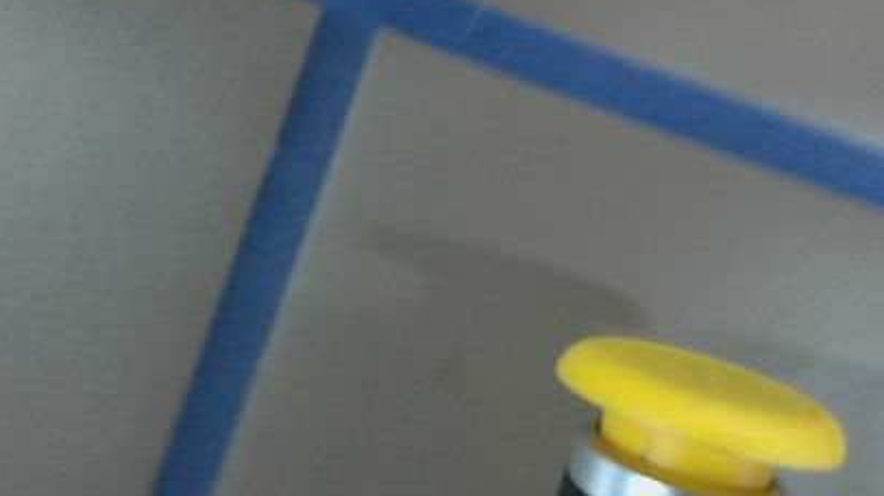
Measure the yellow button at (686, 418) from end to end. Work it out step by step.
Real size ≈ 3.7 cm
Opposite edges: (558, 369), (819, 469)
Size in the image = √((819 − 558)² + (469 − 369)²) = 280 px
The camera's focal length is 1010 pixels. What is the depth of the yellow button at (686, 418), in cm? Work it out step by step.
Distance = focal length × real size / size in the image = 1010 × 3.7 / 280 = 13.3 cm
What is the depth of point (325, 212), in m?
0.18
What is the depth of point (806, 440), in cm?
13.0
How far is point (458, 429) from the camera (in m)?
0.18
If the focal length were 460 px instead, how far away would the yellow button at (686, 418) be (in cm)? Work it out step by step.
Distance = focal length × real size / size in the image = 460 × 3.7 / 280 = 6.1 cm
